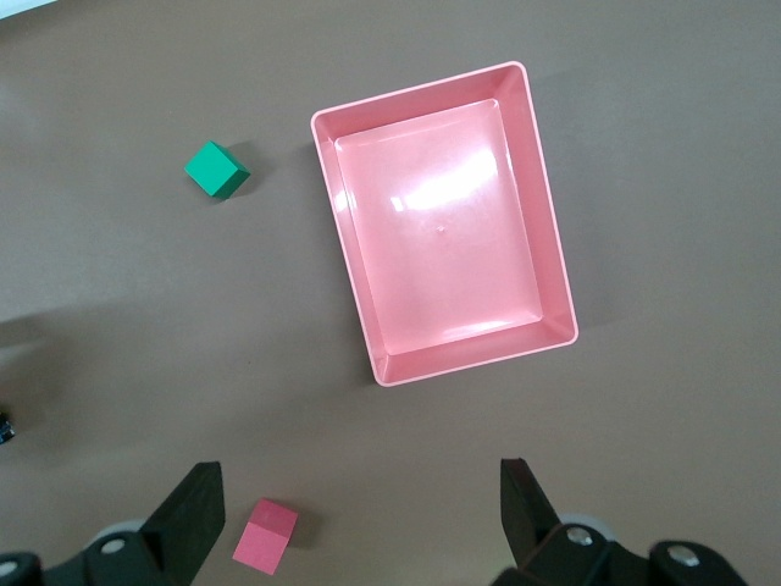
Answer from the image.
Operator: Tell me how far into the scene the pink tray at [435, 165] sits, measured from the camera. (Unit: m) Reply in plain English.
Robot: From the lens, the pink tray at [435, 165] is about 0.613 meters away.
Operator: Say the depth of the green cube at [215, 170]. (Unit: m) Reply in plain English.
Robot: The green cube at [215, 170] has a depth from the camera of 0.576 meters.
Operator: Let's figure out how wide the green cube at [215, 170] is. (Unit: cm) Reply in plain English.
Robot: To grasp the green cube at [215, 170], the gripper must open about 6.2 centimeters.
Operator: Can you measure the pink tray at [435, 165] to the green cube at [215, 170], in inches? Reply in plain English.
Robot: The actual distance between the pink tray at [435, 165] and the green cube at [215, 170] is close to 10.8 inches.
